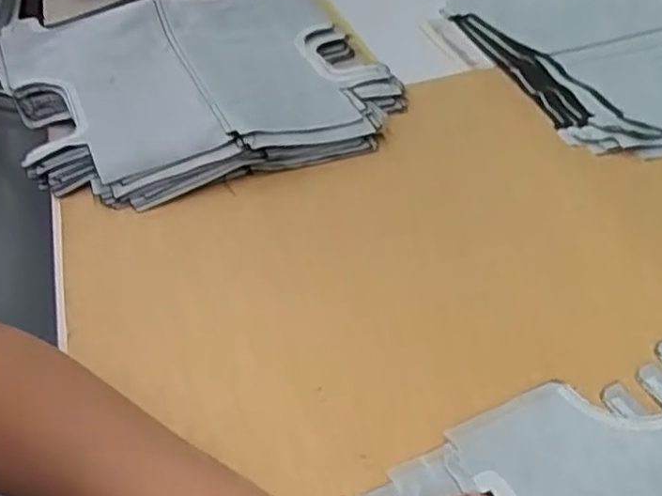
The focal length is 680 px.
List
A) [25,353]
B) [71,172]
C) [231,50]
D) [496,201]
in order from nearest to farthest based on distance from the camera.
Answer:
[25,353], [71,172], [496,201], [231,50]

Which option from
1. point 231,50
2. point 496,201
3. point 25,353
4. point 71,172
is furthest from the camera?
point 231,50

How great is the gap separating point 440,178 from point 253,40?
27.7 centimetres

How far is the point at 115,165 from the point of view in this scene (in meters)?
0.605

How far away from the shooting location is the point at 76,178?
0.605 metres

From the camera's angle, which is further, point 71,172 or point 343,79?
point 343,79

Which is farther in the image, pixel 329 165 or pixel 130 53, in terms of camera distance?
pixel 130 53

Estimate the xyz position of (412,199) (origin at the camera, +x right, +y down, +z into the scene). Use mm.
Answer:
(78, -46, 667)

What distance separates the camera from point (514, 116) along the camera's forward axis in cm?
70.6

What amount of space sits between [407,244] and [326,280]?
0.090m

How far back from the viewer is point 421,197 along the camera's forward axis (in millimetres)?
671

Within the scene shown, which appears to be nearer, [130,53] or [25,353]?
[25,353]

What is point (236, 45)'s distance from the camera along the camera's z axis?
78.3 centimetres

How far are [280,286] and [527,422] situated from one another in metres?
0.305

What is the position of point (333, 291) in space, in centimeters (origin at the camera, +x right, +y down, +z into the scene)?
(0.2, 4.4, 68.7)

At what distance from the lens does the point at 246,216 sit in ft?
2.077

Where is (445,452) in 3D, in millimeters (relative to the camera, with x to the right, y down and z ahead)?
(68, 123, 409)

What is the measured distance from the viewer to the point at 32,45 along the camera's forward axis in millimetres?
764

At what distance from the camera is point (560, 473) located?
0.394 m

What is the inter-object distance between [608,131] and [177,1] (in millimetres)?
505

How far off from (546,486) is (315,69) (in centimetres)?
50.4

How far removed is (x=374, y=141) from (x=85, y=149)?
0.886 ft

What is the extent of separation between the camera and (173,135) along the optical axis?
62.6 centimetres
